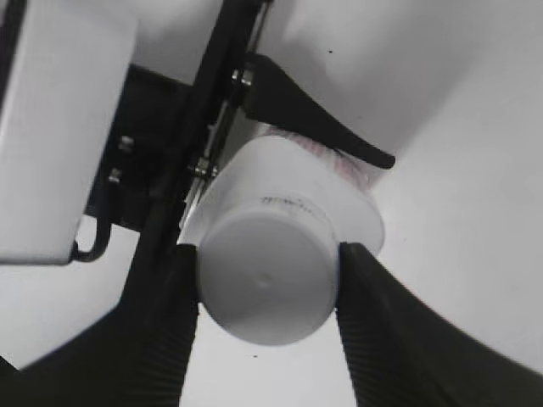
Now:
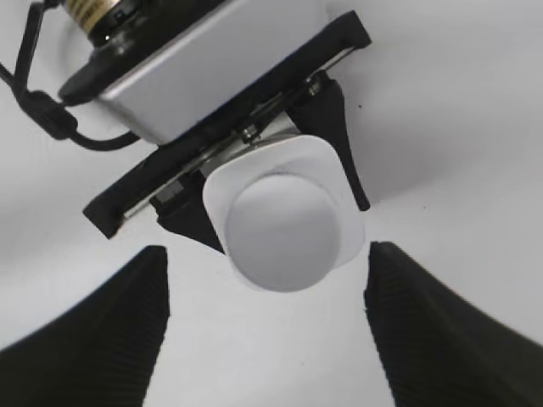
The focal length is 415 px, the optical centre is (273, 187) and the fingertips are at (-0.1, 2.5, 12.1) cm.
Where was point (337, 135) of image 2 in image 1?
[301, 110]
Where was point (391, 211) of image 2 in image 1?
[423, 149]
